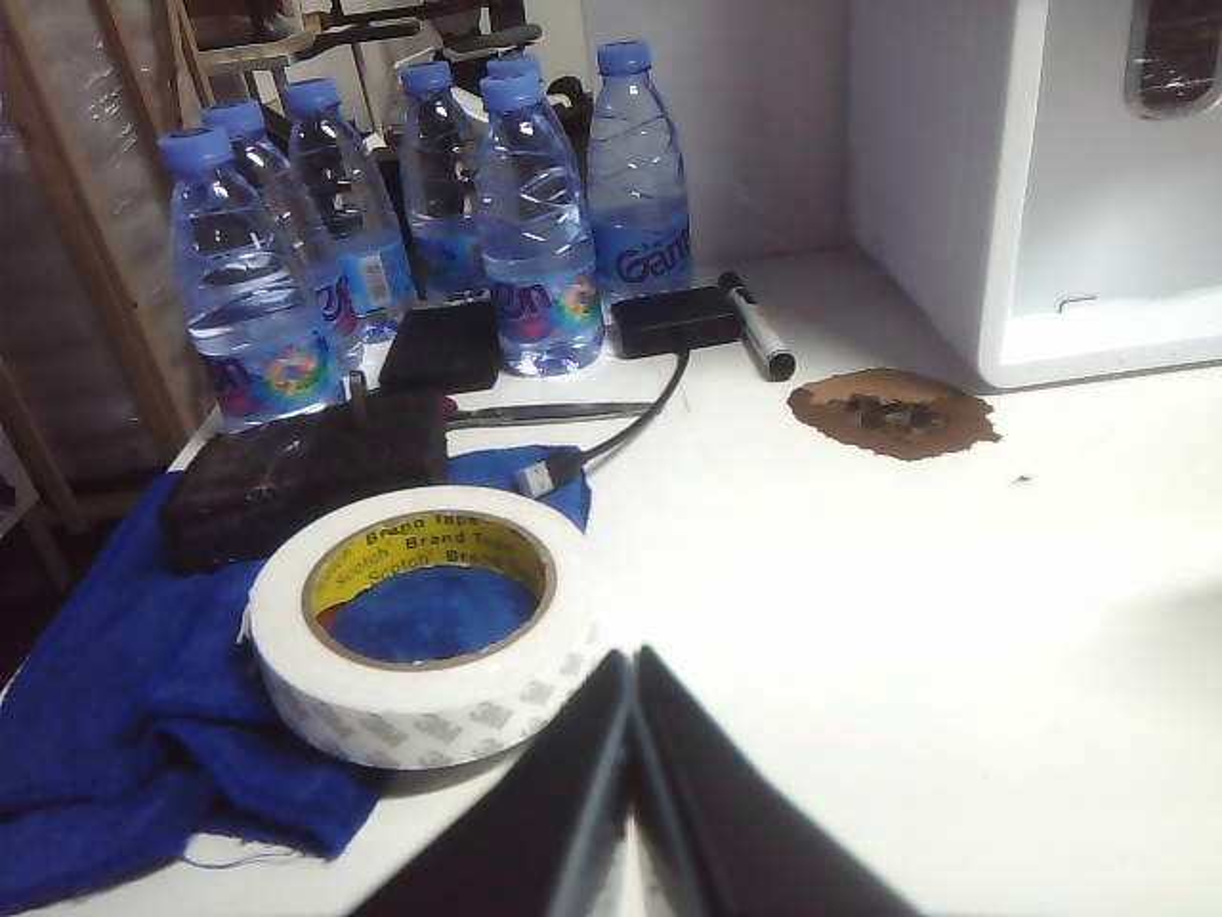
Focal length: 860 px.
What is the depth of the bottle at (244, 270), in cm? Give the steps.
True size ≈ 5.8 cm
Edges: (181, 292), (293, 254)
Size in the image = √((293 − 181)² + (292 − 254)²) = 118 px
Distance from the camera = focal length × true size / size in the image = 860 × 5.8 / 118 = 42.3 cm
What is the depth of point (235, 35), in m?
2.960
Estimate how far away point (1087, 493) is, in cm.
36.7
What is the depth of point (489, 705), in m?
0.257
